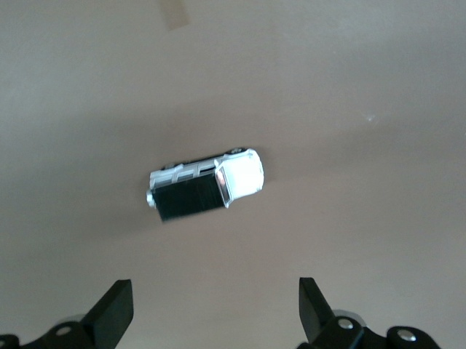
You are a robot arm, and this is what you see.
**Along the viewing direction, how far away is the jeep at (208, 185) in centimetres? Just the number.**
29.6

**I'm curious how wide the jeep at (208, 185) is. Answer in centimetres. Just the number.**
5.8

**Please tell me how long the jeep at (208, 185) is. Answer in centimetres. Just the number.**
13.3

